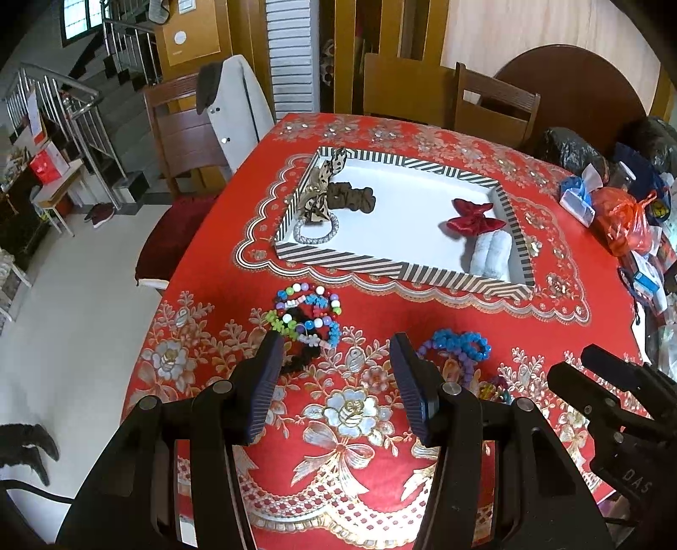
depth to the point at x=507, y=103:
0.682 meters
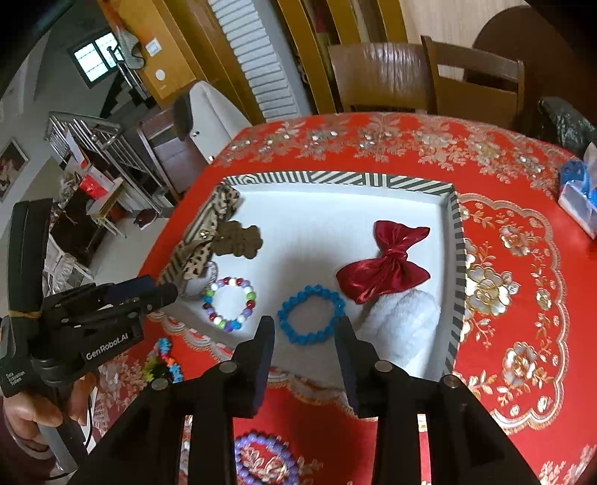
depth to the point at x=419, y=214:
0.240 meters
